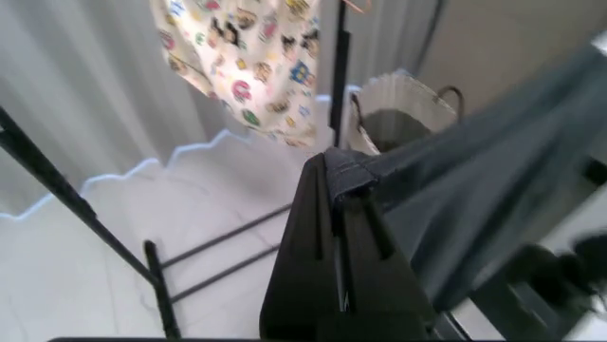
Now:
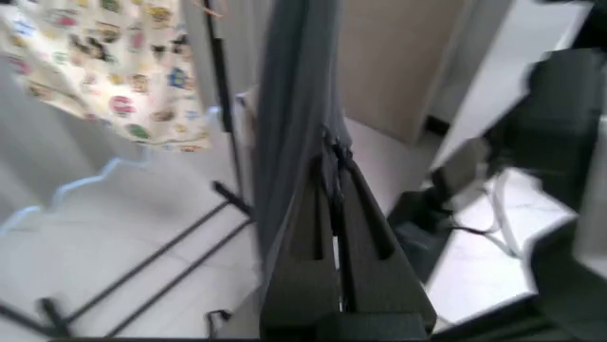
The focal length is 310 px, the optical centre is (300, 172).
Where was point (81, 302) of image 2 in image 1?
[173, 253]
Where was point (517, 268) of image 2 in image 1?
out of view
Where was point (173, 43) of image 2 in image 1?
[303, 37]
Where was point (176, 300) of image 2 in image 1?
[250, 278]
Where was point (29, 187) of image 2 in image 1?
[155, 143]
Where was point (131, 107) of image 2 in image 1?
[249, 94]
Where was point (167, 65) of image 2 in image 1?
[293, 58]
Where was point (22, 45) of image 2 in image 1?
[173, 23]
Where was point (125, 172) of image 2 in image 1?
[231, 145]
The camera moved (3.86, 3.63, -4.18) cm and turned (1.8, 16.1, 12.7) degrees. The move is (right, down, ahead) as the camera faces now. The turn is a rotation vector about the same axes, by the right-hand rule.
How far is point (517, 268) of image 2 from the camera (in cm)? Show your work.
In image 1: out of view, so can't triangulate
Depth ≈ 118.1 cm
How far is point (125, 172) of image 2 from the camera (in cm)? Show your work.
In image 1: (231, 145)
Lens distortion: small
Without the rotation = (231, 145) rotated by (-1.8, -16.1, -12.7) degrees = (128, 180)
Disparity in y = 180 - 172 = 8 px, too small to triangulate
Depth ≈ 142.5 cm
